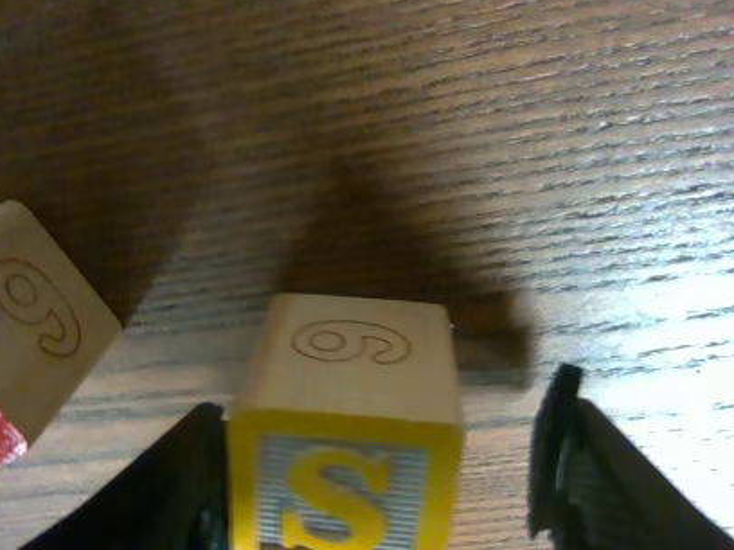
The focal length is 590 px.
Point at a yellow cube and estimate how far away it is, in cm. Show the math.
Location: (348, 407)
Endpoints: (231, 422), (459, 422)
Span in pixels = 459 − 231 = 228 px
True span ≈ 2.8 cm
Depth = focal length × true span / span in pixels = 590 × 2.8 / 228 = 7.2 cm
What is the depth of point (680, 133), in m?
0.089
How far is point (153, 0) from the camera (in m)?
0.086
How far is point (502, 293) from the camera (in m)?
0.100
